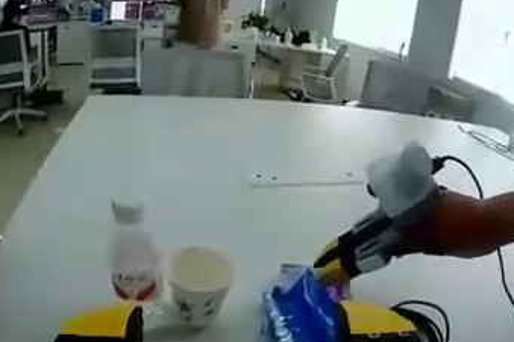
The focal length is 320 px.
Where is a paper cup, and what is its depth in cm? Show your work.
Pixel: (200, 273)
Opposite edges: (171, 273), (223, 298)
Apparent size = √((223 - 171)² + (298 - 273)²) = 58 px
Physical size ≈ 6.1 cm
Distance = focal length × physical size / apparent size = 320 × 6.1 / 58 = 33.7 cm
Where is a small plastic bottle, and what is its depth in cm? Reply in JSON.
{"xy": [132, 253], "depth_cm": 27.5}
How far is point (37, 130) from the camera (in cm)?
264.1
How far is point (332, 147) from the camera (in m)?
0.896
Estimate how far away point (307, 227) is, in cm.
55.0
